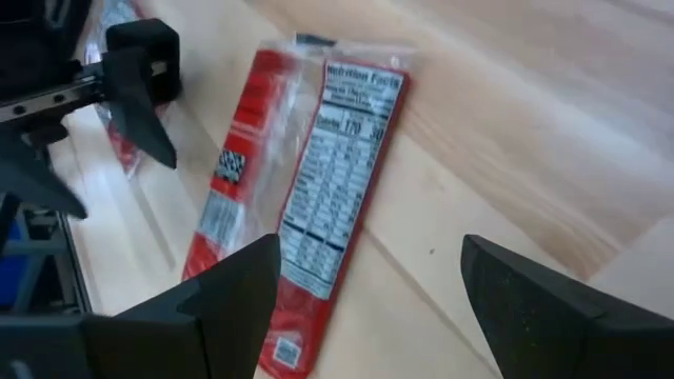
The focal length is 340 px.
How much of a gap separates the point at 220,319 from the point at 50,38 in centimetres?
23.9

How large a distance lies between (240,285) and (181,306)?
1.5 centimetres

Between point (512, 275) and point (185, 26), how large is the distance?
1.055ft

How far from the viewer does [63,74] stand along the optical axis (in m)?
0.212

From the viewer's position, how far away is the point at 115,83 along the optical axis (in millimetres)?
212

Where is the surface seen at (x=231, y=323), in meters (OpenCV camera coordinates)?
(-0.022, 0.028, 0.071)

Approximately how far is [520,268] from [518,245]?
0.180 ft

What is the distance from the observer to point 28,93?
0.199m

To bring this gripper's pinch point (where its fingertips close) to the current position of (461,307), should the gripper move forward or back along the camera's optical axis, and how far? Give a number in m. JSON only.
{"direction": "forward", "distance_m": 0.028}

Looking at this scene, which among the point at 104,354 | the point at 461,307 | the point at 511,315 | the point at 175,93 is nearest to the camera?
the point at 104,354

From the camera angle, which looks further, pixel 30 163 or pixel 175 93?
pixel 175 93

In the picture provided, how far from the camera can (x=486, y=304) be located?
0.092 m

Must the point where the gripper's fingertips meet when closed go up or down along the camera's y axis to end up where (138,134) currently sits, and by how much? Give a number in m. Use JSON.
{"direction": "up", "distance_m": 0.055}

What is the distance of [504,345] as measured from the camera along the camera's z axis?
0.084m

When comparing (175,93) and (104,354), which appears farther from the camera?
(175,93)

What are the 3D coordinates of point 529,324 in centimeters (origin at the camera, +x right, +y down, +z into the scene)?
(4.2, 3.0, 7.5)

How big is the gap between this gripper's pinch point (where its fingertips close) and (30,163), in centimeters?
19.6

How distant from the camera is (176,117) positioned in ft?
0.926

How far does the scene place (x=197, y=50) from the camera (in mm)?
277

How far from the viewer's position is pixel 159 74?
0.252 m

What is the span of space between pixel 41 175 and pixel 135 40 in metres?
0.103

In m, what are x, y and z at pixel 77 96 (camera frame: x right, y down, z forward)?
(-0.169, -0.061, 0.220)

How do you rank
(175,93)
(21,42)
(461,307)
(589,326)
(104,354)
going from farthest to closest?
(175,93), (21,42), (461,307), (589,326), (104,354)

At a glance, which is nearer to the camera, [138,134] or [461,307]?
[461,307]

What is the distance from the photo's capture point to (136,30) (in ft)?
0.749

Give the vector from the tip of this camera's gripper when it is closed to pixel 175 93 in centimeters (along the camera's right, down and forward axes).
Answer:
(-14.3, -9.8, 16.8)

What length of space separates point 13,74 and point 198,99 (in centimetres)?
10.5
